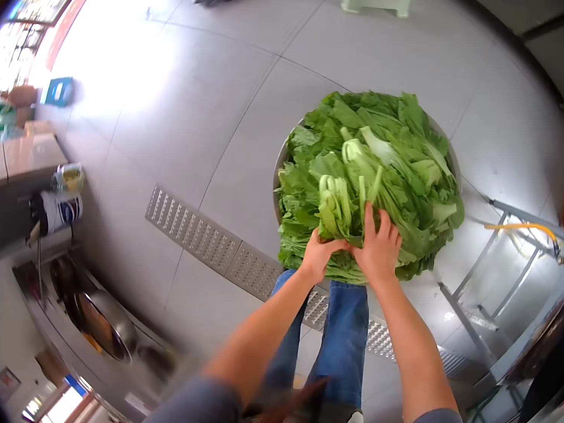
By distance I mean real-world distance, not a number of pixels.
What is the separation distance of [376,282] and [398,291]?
46 millimetres

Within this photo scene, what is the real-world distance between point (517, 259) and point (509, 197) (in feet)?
1.499

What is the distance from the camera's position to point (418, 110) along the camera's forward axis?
0.604m

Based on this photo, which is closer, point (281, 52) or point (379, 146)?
point (379, 146)

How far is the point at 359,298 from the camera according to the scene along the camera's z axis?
0.804 meters

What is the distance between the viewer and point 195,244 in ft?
3.780

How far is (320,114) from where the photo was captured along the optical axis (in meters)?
0.595

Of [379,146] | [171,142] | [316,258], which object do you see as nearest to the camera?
[316,258]

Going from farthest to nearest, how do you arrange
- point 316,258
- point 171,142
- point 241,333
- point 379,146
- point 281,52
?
point 171,142, point 281,52, point 379,146, point 316,258, point 241,333

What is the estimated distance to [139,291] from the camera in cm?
129.8

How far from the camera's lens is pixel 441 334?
108.8 centimetres

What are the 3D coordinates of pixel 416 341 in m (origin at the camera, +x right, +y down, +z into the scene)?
(0.219, 0.218, 0.294)

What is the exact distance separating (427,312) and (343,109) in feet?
3.859

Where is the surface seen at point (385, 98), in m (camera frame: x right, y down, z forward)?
(0.314, -0.355, 0.613)

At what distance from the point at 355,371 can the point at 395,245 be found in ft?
1.258

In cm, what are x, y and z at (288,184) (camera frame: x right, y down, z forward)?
(1.6, -6.7, 56.5)

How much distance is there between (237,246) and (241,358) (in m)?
0.840

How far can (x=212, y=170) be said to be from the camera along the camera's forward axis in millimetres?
1054

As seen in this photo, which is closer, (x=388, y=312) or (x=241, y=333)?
(x=241, y=333)

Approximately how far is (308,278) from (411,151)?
462mm

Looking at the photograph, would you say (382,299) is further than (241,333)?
Yes

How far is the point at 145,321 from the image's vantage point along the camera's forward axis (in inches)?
52.21

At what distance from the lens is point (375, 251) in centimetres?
41.6
